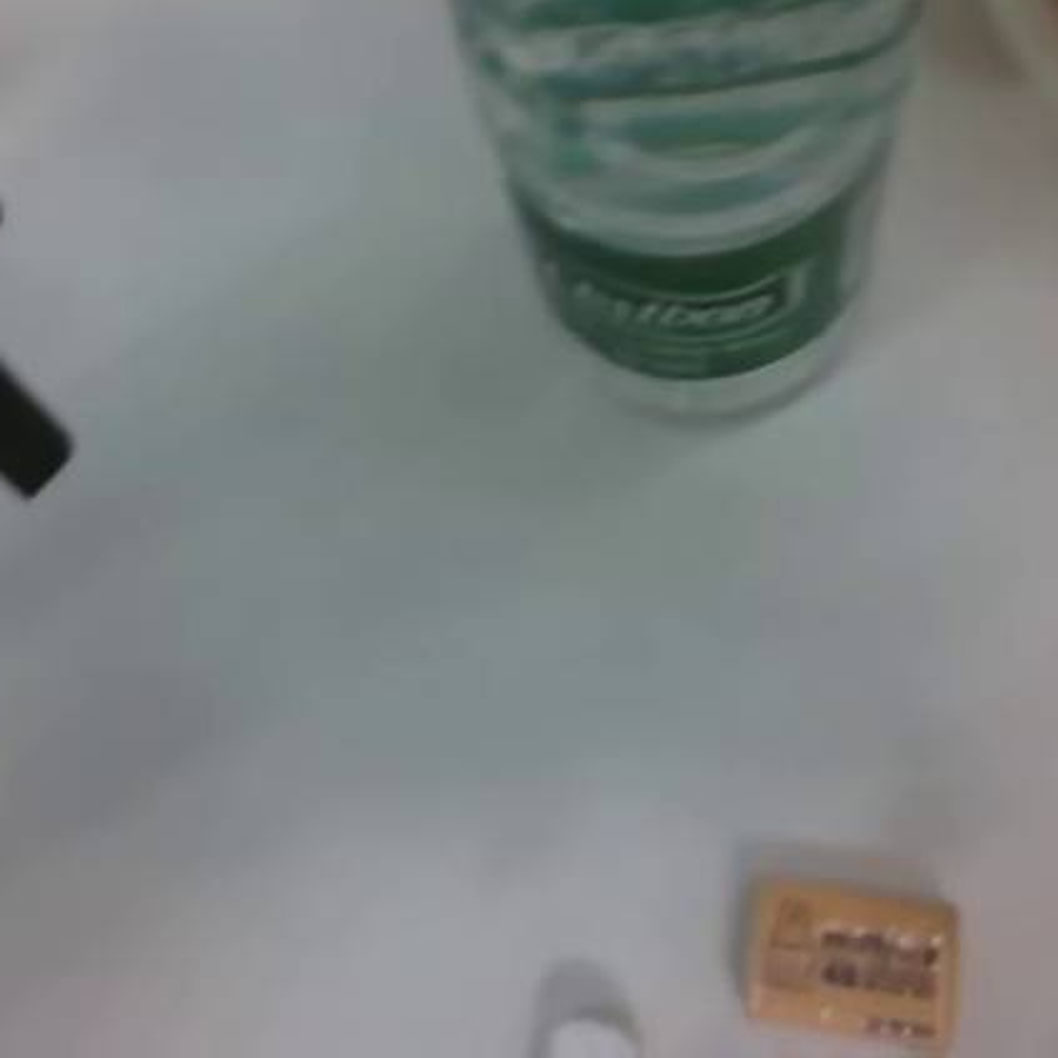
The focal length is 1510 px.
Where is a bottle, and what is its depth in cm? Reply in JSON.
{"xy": [686, 31], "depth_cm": 16.7}
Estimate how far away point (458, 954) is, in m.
0.262
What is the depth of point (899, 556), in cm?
26.8
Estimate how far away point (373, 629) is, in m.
0.280
